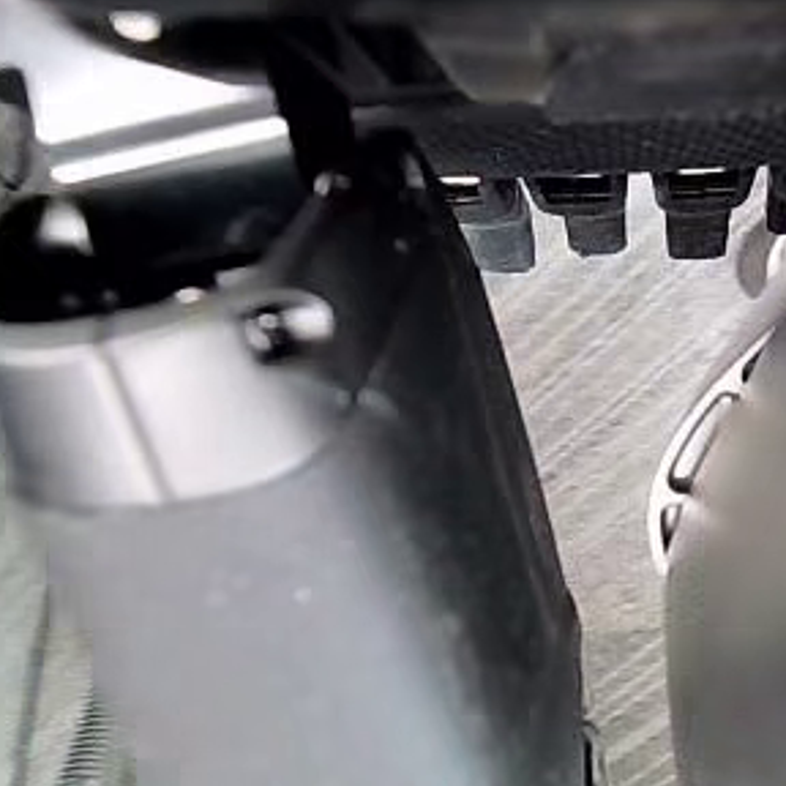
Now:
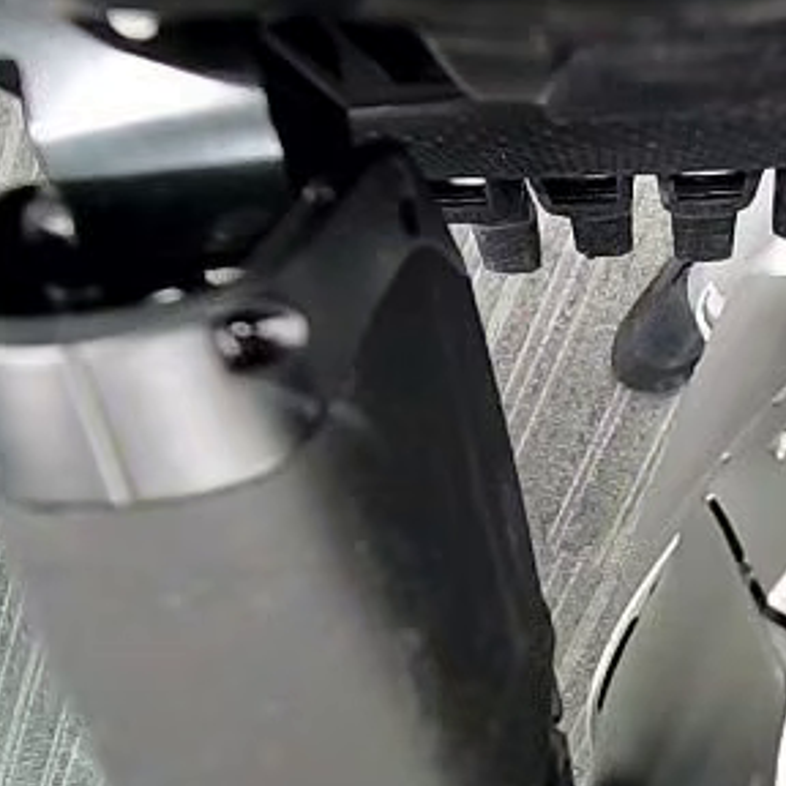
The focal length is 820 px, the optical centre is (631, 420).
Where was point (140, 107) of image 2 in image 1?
moved
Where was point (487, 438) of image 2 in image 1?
on the gripper
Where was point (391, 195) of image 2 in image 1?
on the gripper
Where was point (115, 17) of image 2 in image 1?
on the gripper
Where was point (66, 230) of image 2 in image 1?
on the gripper
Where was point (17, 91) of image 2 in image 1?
on the gripper
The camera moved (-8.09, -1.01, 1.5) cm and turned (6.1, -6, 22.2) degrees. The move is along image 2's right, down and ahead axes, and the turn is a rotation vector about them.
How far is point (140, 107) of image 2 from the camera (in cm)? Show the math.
Match in image 1: it moved, so can't triangulate
Depth by eye ≈ 5.0 cm
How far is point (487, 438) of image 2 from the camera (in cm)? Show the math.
Match in image 1: it moves with the camera, so can't triangulate
Depth by eye ≈ 6.6 cm
